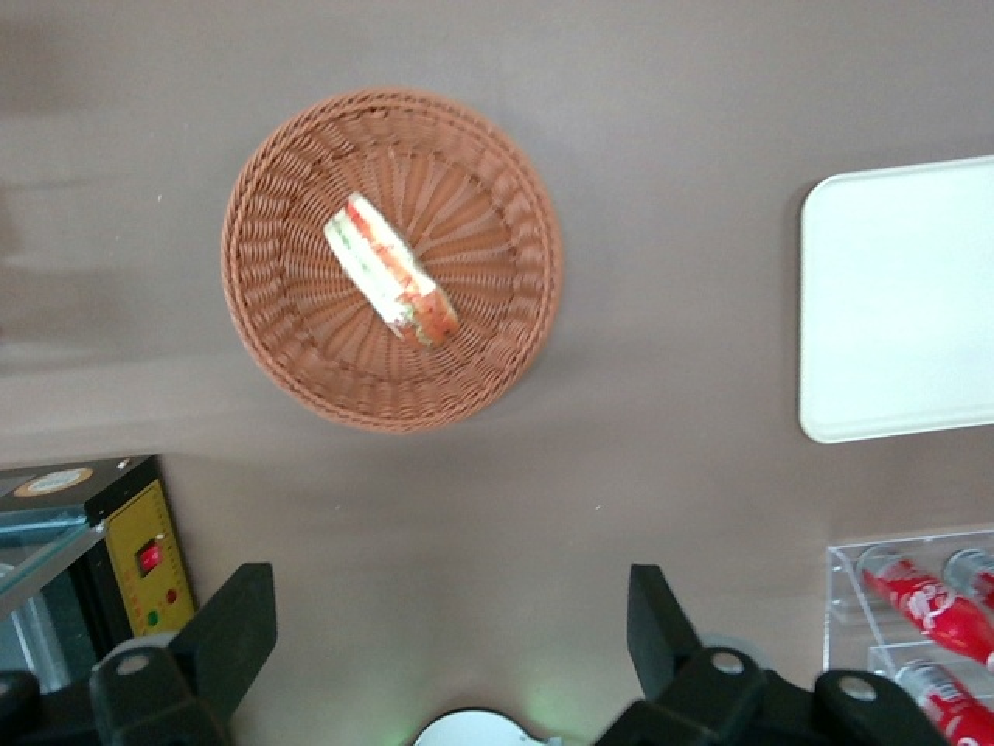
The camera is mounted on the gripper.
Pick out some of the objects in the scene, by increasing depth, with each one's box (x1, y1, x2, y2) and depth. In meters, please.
- wrapped sandwich: [323, 193, 458, 347], 0.508 m
- brown wicker basket: [222, 89, 562, 432], 0.553 m
- red soda bottle: [857, 546, 994, 671], 0.563 m
- red soda bottle: [896, 661, 994, 746], 0.577 m
- white tray: [800, 157, 994, 443], 0.598 m
- clear plastic bin: [823, 530, 994, 706], 0.692 m

